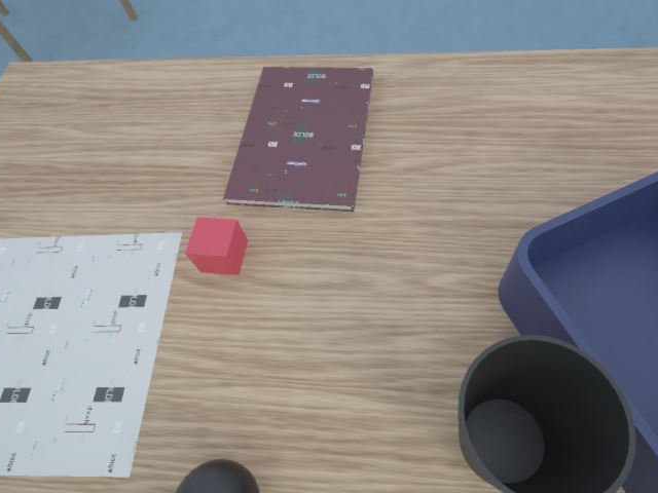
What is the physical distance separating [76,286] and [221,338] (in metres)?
0.15

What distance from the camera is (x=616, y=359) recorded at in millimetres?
339

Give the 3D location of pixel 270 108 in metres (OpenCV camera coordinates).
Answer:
(-0.062, -0.149, 0.500)

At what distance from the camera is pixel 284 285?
40.7 centimetres

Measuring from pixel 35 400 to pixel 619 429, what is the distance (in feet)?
1.37

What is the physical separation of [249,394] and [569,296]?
0.878 ft

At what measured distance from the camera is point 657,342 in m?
0.34

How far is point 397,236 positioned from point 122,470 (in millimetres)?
286

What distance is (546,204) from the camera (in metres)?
0.41

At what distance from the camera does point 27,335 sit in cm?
41.4

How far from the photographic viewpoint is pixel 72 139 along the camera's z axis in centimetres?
52.8

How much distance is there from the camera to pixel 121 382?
0.38m

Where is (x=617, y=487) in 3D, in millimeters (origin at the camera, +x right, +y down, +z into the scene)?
(138, 115, 215)

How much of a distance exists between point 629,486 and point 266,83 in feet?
1.59

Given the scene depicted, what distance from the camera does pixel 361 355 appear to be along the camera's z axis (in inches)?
14.49

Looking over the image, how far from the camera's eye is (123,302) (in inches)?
16.46

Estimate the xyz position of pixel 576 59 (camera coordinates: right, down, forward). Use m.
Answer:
(0.271, -0.206, 0.497)
